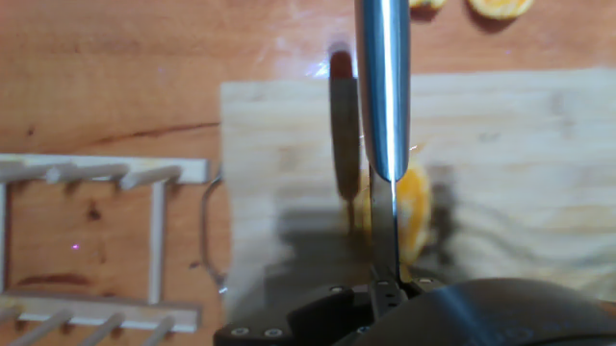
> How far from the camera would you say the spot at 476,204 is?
~35.9 cm
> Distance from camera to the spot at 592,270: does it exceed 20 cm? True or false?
True
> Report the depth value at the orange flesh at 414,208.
~32.8 cm
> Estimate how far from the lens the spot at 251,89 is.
~35.3 cm
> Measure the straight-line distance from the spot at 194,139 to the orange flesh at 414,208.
~19.0 cm
